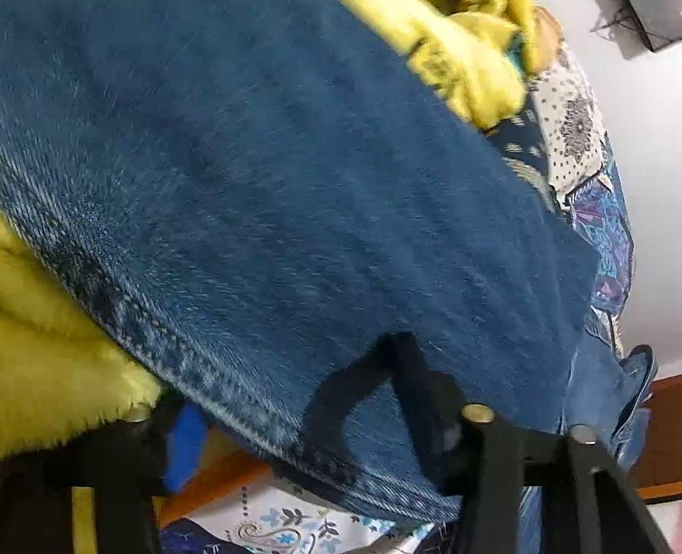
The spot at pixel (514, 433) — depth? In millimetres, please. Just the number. 73
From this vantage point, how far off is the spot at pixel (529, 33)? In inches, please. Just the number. 8.9
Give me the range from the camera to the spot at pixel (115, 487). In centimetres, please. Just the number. 4.9
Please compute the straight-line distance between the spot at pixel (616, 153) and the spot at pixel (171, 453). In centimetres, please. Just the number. 167.8
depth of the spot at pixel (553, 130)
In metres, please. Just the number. 0.412
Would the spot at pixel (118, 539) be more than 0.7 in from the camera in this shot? Yes.
